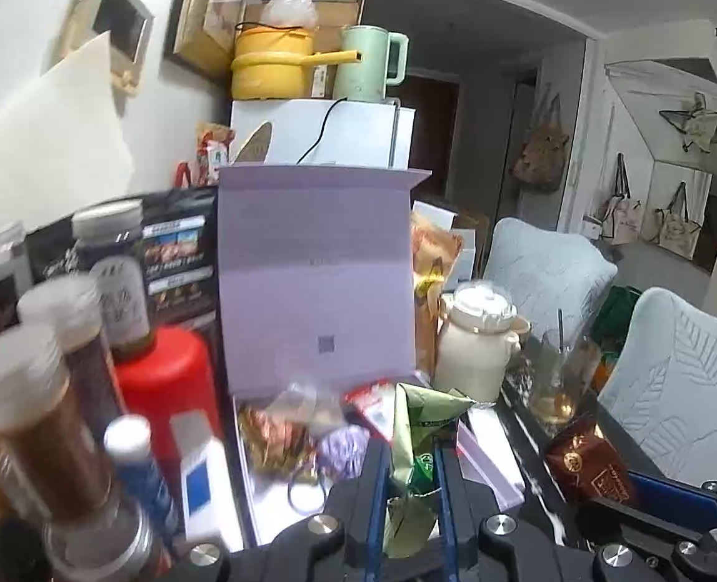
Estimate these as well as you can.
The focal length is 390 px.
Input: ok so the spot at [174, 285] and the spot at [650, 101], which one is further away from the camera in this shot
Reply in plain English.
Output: As for the spot at [174, 285] and the spot at [650, 101], the farther away is the spot at [650, 101].
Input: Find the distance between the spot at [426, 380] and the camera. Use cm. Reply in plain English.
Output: The spot at [426, 380] has a depth from the camera of 47.2cm.
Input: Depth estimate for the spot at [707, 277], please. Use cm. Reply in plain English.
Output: The image puts the spot at [707, 277] at a depth of 145.5cm.
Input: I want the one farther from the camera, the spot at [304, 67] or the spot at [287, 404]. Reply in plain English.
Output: Looking at the spot at [304, 67] and the spot at [287, 404], the one further back is the spot at [304, 67].
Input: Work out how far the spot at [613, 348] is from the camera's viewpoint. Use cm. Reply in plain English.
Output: Looking through the camera, the spot at [613, 348] is about 180.9cm away.
